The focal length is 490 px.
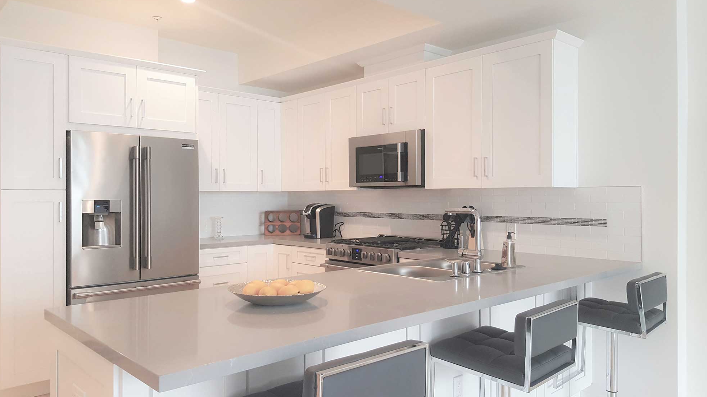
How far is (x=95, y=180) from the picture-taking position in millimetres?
3442

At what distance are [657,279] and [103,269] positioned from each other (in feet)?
11.3

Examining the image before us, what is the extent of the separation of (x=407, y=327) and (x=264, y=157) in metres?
3.53

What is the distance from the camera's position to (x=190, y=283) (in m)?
3.91

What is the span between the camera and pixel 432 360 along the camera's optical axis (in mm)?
2013

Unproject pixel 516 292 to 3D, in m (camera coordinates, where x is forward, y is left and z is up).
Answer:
(2.01, -0.67, -0.38)

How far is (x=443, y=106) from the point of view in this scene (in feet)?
11.5

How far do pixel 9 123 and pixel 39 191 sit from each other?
1.56 ft

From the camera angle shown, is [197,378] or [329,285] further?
[329,285]

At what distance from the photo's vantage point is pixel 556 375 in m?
1.84

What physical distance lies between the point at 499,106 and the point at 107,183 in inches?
109

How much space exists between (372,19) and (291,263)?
2213mm

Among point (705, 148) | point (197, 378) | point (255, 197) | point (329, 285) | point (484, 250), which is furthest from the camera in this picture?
point (255, 197)

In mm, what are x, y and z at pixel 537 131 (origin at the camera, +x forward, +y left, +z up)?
(3040, -1140, 415)

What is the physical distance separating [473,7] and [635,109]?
1.14 meters

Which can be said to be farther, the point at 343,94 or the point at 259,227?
the point at 259,227

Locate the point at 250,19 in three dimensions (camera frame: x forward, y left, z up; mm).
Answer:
(4067, 856, 1493)

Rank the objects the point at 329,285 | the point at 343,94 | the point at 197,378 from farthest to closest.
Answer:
the point at 343,94, the point at 329,285, the point at 197,378

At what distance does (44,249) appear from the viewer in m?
3.33

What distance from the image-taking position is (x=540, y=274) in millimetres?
2451

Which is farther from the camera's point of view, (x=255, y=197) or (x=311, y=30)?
(x=255, y=197)

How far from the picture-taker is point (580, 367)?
2.77m

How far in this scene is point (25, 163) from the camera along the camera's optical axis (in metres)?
3.26
